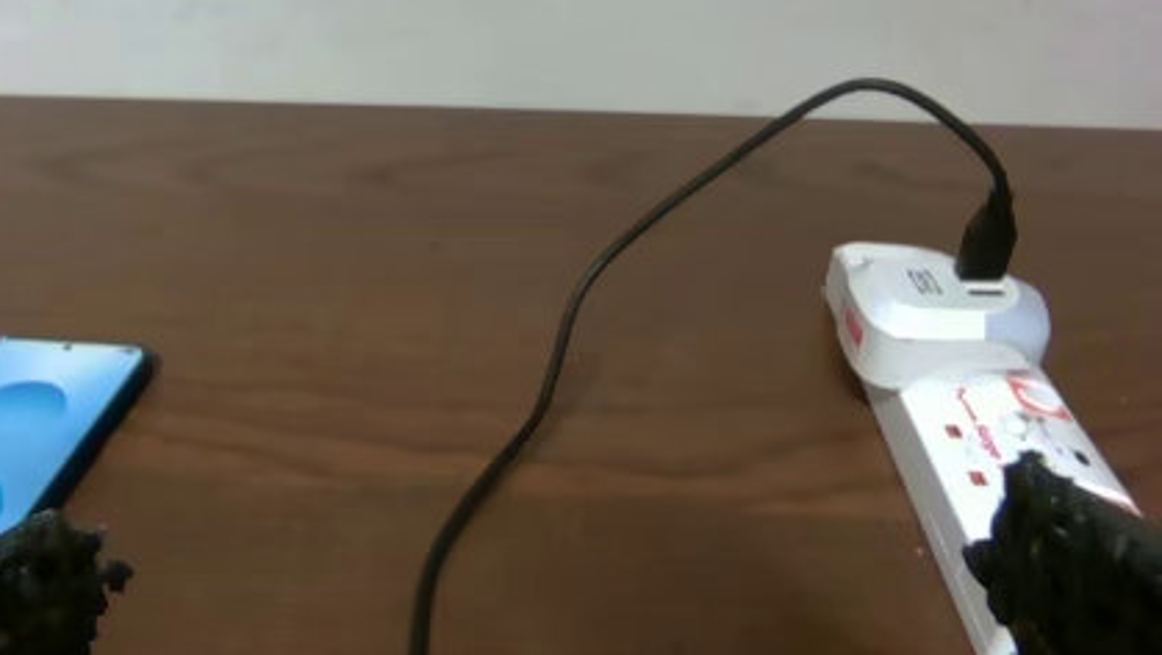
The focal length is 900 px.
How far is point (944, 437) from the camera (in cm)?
30.8
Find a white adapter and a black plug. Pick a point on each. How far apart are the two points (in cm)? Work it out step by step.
White adapter: pixel (941, 337), depth: about 31.7 cm
Black plug: pixel (991, 237), depth: about 32.6 cm
Difference in the image plane: about 4.2 cm
Depth difference = 32.6 - 31.7 = 0.9 cm
Distance = sqrt(difference in the image plane^2 + depth difference^2) = sqrt(4.2^2 + 0.9^2) = 4.3 cm
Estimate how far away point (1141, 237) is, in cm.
47.2
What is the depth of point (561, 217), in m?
0.489
